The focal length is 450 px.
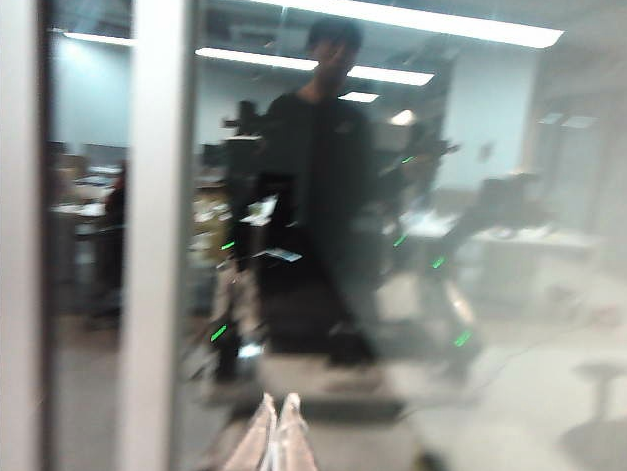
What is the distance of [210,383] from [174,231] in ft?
2.679

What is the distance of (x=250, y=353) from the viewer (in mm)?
1261

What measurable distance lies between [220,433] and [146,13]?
84.0cm

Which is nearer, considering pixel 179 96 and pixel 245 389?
pixel 179 96

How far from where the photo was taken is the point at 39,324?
1.397 ft

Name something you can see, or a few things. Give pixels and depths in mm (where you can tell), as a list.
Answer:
- glass (472, 196)
- bar (159, 237): 385 mm

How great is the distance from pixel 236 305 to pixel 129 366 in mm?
700

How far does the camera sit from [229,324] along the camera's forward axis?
1.085m

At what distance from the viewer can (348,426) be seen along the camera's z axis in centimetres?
100.7

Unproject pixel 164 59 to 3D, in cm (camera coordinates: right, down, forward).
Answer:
(-11.5, -13.7, 35.6)

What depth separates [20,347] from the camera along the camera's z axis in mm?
420

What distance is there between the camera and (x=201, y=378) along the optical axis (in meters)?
1.128

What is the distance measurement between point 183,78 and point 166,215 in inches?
4.42

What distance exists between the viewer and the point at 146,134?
0.365 m

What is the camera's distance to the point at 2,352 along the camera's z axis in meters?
0.419

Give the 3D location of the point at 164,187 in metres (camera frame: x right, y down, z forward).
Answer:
(-0.123, -0.039, 0.377)

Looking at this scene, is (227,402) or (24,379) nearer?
(24,379)
